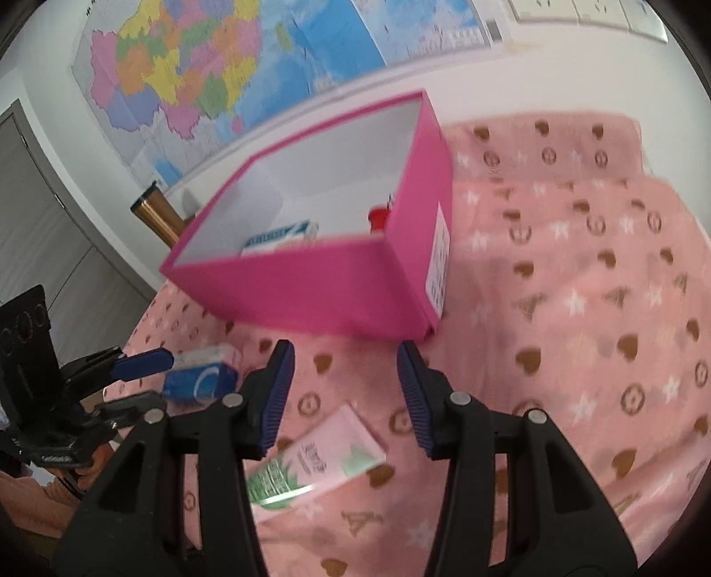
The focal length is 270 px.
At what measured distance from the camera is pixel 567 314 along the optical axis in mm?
141

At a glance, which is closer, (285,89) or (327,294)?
(327,294)

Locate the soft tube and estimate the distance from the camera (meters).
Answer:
[310,462], 0.143 meters

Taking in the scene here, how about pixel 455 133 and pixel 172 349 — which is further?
pixel 172 349

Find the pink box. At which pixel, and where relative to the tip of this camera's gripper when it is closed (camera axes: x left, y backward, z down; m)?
[310,284], offset (0.022, -0.035, -0.034)

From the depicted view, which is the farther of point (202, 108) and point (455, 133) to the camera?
point (202, 108)

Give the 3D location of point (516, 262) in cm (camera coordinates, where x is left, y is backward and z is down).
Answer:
(-13.4, -18.6, -1.4)

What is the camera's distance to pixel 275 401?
84 millimetres

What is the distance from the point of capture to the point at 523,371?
136 millimetres

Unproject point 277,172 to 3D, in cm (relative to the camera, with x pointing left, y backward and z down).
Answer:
(10.6, -39.8, -17.0)

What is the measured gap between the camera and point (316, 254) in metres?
0.140

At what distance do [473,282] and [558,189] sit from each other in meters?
0.154

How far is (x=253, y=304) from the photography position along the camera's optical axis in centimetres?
22.9

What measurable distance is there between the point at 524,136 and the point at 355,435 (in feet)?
1.116

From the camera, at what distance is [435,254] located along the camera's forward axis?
0.178m

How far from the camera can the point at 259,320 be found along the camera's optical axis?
26.4cm

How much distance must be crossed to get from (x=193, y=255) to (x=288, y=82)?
26.9 centimetres

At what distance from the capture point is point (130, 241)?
1022 mm

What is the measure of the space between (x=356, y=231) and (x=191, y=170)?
0.453 m
